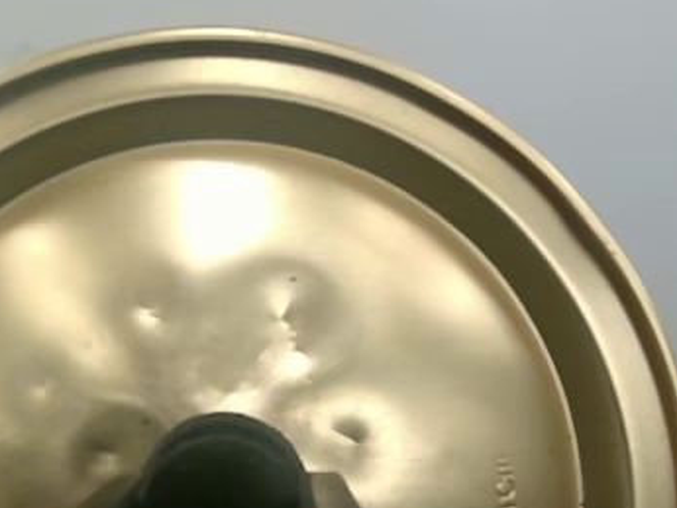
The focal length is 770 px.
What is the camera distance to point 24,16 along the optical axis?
1.397ft

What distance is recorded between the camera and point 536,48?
0.431 metres

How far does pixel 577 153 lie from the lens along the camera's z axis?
0.422 meters

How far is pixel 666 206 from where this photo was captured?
1.382ft

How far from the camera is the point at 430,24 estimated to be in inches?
16.98

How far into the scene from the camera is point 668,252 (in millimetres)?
419

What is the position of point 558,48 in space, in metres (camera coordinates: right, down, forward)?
(0.120, -0.112, 0.431)

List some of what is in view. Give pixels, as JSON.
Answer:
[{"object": "lid", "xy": [260, 240]}]

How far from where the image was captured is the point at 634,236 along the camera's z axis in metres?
0.417

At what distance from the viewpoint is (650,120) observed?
0.427 metres
